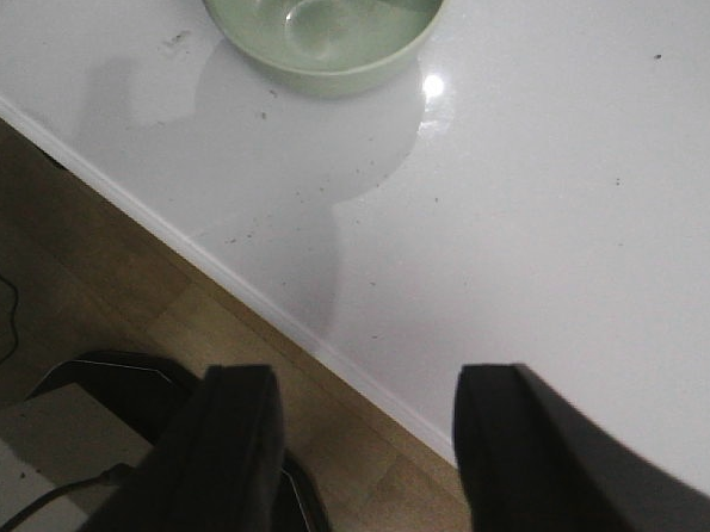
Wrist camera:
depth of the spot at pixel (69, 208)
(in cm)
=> 115.6 cm
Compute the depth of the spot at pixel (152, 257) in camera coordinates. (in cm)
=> 113.1 cm
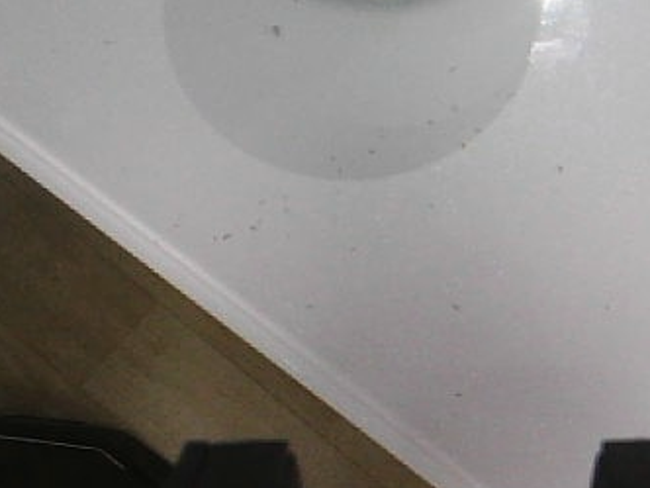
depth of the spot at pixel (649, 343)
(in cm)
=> 30.8 cm
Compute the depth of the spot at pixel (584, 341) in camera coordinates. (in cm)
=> 31.0 cm
